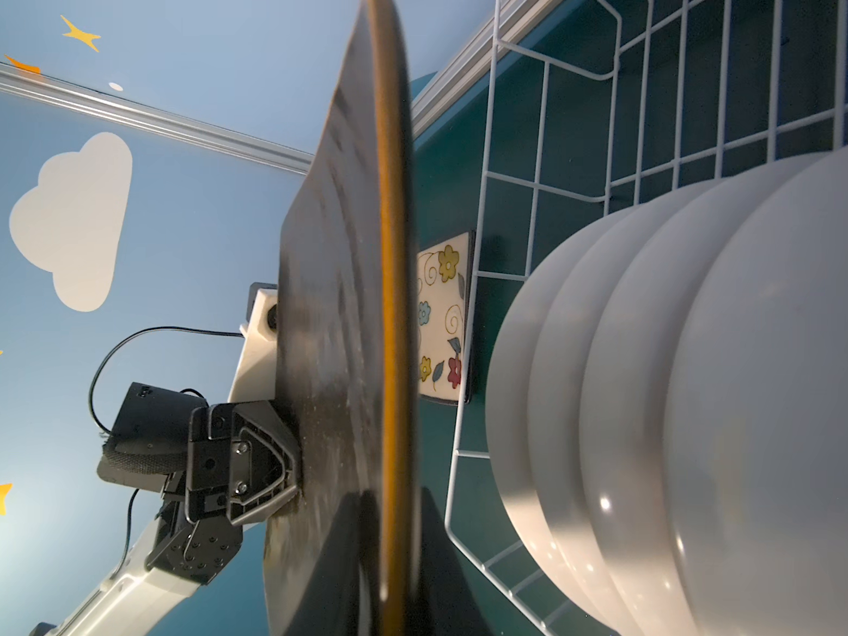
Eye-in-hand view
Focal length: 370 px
<question>Which horizontal side of the robot's hand does the dish rack @ (807, 96) occupy in the photo?</question>
<answer>right</answer>
<question>Up or down in the image: which way must the round white plate @ (782, 389) move to reach the dish rack @ (807, 96)?</question>
<answer>up</answer>
<question>Is the round white plate @ (782, 389) left or right of the fingertips from this viewpoint?</question>
<answer>right</answer>
